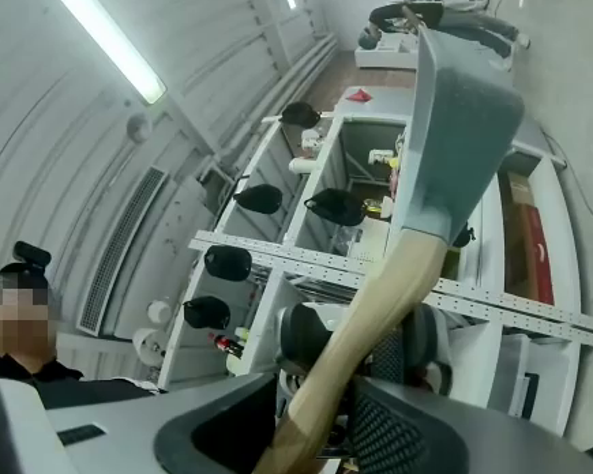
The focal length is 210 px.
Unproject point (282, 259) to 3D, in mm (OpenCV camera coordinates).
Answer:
(-60, 96, 889)

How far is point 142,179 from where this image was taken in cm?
145.0

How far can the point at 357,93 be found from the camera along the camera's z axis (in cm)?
141.5

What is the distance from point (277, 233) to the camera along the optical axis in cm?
170.9

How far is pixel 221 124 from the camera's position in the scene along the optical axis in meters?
2.346

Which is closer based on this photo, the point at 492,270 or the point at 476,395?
the point at 476,395

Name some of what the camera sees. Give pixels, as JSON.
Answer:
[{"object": "pan", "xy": [461, 134]}]

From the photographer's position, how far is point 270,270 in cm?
93.1

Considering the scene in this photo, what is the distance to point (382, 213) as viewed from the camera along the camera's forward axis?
947 mm

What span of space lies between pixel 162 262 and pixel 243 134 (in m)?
1.468

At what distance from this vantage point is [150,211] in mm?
1487

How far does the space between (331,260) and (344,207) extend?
0.243 metres

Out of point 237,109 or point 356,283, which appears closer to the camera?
point 356,283

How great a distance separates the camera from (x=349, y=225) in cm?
88.8

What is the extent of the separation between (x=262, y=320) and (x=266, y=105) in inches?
98.47

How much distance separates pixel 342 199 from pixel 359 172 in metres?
0.909

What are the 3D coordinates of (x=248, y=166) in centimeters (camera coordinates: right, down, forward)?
(-30.2, -44.8, 130.5)
